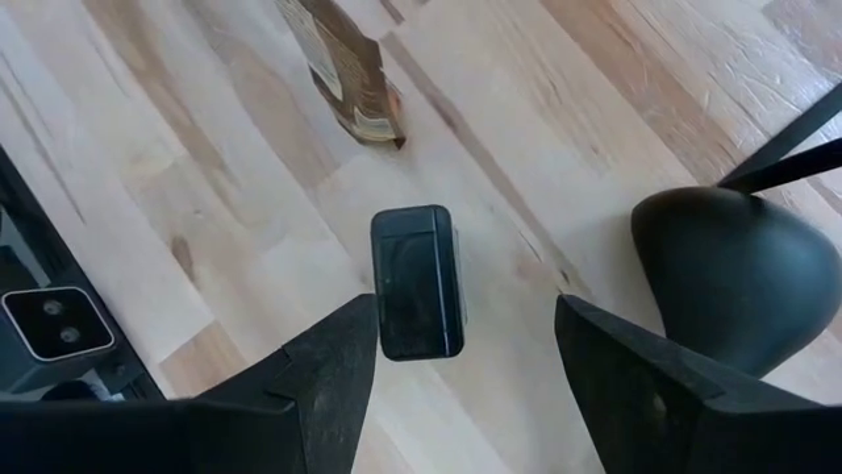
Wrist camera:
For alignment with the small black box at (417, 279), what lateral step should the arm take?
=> 15 millimeters to the left
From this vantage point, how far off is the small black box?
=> 158 millimeters
